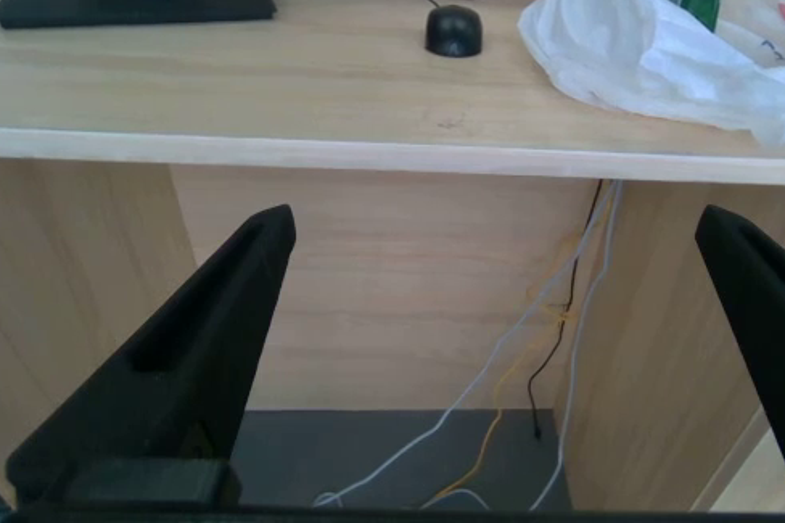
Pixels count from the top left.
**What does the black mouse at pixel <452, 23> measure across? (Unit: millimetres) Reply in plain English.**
Best guess: 48 mm.

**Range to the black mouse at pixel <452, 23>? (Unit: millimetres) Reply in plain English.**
That's 451 mm.

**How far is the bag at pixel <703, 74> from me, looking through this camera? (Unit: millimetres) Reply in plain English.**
Roughly 302 mm from the viewpoint.

